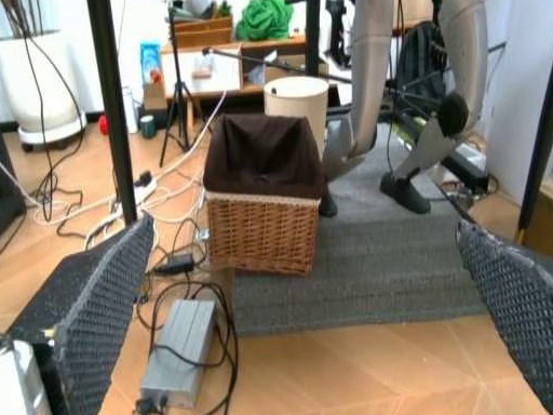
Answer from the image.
The longest visible dimension of the wicker basket is 28.5 centimeters.
The distance between the camera and the wicker basket comes out to 95.9 centimeters.
